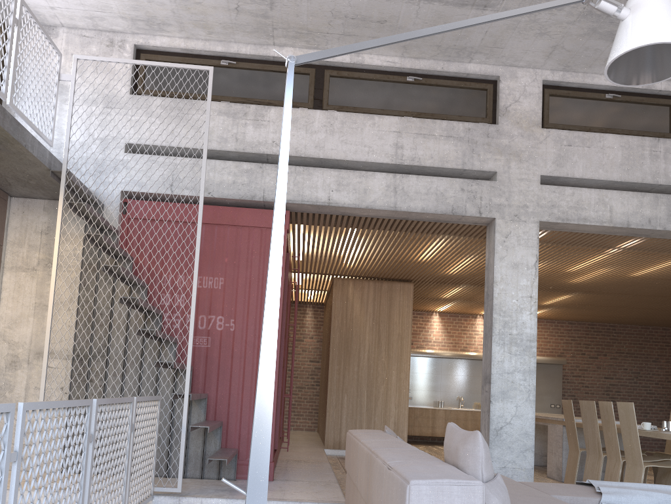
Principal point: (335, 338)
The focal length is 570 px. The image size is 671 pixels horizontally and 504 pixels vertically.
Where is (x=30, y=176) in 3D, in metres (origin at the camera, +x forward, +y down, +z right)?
(5.72, -1.61, -3.04)

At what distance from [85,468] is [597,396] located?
13966 millimetres

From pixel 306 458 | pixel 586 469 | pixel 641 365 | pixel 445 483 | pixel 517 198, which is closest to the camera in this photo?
pixel 445 483

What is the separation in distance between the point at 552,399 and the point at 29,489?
13353mm

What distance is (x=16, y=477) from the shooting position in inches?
103

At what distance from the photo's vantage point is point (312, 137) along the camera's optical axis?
21.9ft

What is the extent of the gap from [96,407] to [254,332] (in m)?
3.05

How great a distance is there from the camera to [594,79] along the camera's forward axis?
697 cm

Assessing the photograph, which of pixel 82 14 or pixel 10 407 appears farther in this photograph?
pixel 82 14

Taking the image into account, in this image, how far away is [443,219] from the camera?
22.7 ft

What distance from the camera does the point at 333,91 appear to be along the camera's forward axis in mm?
6855

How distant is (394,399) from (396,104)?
17.3 feet

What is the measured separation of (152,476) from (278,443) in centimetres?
255

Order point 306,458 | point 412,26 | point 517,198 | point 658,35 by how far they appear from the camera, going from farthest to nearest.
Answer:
point 306,458 > point 517,198 > point 412,26 > point 658,35

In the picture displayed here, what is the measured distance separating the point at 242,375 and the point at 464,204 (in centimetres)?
325

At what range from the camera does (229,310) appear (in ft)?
21.6

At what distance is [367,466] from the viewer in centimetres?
370

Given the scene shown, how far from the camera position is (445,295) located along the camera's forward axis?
1211cm

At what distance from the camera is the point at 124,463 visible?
170 inches

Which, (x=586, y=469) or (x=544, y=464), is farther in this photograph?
(x=544, y=464)

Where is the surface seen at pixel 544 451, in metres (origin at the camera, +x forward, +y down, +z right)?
(10.28, 2.01, 3.74)

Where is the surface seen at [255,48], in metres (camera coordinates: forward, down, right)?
(6.74, -3.40, -0.93)
